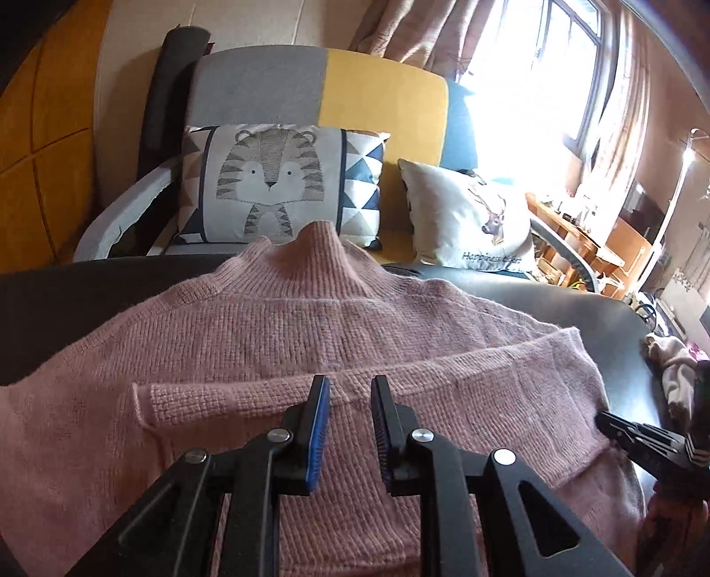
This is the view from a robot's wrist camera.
Operator: Order the tiger cushion at 271,187 and the pink knitted sweater at 355,337 by distance to the camera: which is closest? Answer in JSON.
Robot: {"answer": "pink knitted sweater"}
Operator: Of the spot at 567,310 and the spot at 459,183, which lies nearer to the camera? Answer in JSON.
Robot: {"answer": "spot at 567,310"}
Operator: Looking at this photo, what's the depth of the deer cushion at 471,222? Measure in centimetres. Answer in JSON.
Robot: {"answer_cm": 65.5}
Operator: how far away is the spot at 468,93 from the camera in this shot
Measure in centimetres. Answer in JSON.
Robot: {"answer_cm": 62.5}
